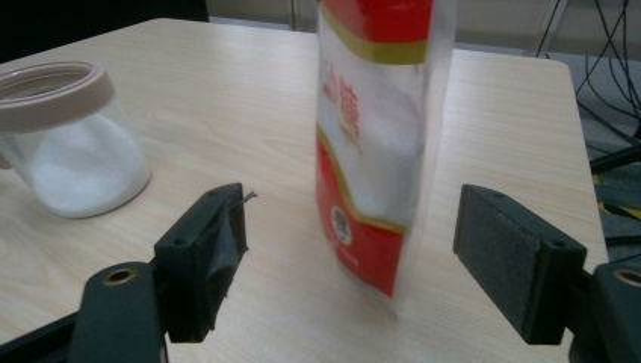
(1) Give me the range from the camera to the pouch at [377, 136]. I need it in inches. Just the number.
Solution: 4.9
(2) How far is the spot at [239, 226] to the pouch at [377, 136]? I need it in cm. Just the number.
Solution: 6.2
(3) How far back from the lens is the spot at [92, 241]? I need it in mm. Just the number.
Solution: 226
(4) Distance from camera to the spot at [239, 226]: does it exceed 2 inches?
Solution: Yes.
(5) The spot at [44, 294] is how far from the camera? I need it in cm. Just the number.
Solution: 19.4
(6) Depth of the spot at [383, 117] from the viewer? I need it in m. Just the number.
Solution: 0.119
